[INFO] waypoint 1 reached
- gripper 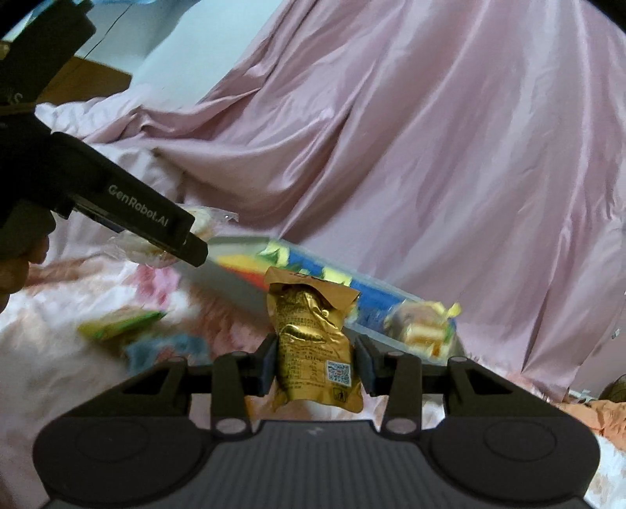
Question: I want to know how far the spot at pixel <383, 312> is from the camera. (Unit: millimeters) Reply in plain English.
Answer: Approximately 439 mm.

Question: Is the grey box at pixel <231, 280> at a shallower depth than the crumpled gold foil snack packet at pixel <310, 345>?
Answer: no

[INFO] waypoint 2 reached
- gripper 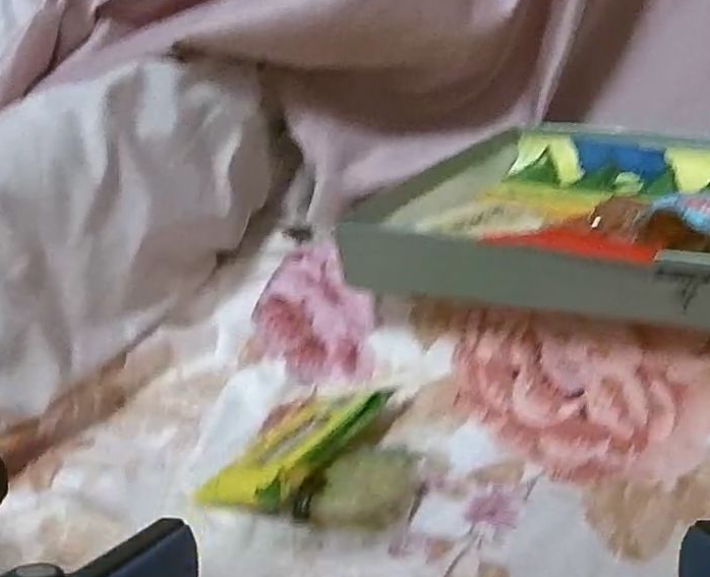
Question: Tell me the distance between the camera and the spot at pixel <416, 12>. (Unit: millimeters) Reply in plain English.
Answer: Roughly 502 mm from the viewpoint.

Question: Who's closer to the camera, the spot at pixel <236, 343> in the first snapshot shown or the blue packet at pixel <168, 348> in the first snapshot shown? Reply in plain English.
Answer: The blue packet at pixel <168, 348> in the first snapshot shown is closer to the camera.

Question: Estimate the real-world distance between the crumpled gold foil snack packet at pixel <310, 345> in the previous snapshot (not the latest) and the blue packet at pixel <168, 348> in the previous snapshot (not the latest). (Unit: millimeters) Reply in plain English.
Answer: Approximately 187 mm.

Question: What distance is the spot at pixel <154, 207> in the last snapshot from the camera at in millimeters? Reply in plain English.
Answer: Its depth is about 472 mm.

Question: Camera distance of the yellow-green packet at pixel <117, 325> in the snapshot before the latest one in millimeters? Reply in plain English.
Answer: It's 239 mm away.

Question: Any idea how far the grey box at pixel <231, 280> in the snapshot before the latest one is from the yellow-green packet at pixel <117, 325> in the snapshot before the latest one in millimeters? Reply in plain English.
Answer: Straight line: 132 mm.

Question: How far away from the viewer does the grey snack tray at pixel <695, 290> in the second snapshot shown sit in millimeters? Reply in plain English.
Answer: The depth is 290 mm.

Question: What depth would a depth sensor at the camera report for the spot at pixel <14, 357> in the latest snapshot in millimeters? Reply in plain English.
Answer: I'd say 393 mm.

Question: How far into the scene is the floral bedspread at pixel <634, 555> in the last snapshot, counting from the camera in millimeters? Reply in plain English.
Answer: The floral bedspread at pixel <634, 555> in the last snapshot sits about 275 mm away.

